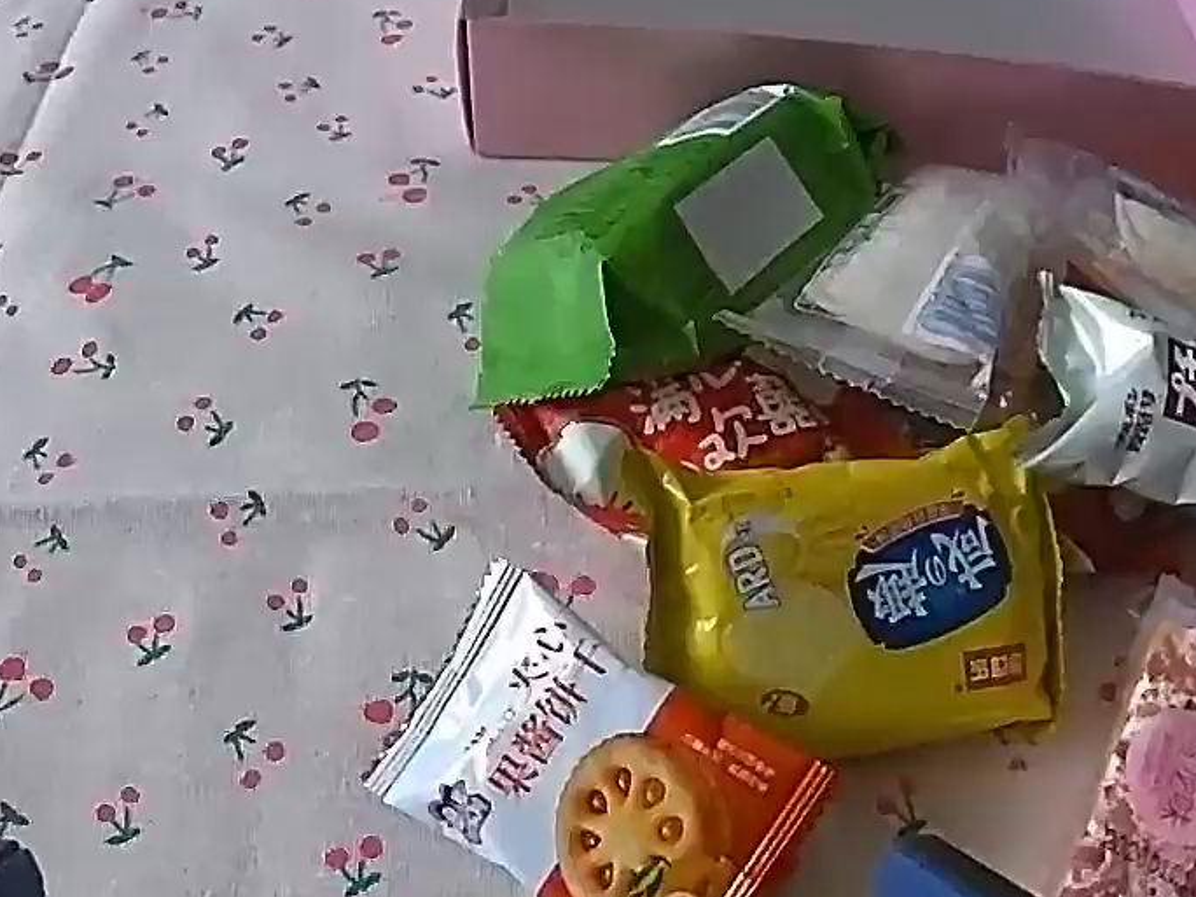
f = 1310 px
**Question:** Going sideways from the left border of the picture to the pink bar, would the path cross the yellow pack at (873, 602)'s horizontal position?
**Answer:** Yes.

**Question:** If the yellow pack at (873, 602) and the pink bar got mixed up and traded places, where would the yellow pack at (873, 602) sit relative to the pink bar afterward, right or left?
**Answer:** Right.

**Question:** Using top-left origin pixel coordinates, which of the pink bar or the green pack at (698, 226) has the maximum vertical coordinate?
**Answer:** The pink bar.

**Question:** Sorting by position in the frame with the lowest in the image listed first, which of the yellow pack at (873, 602) or the orange-and-white biscuit pack at (611, 803) comes first?
**Answer:** The orange-and-white biscuit pack.

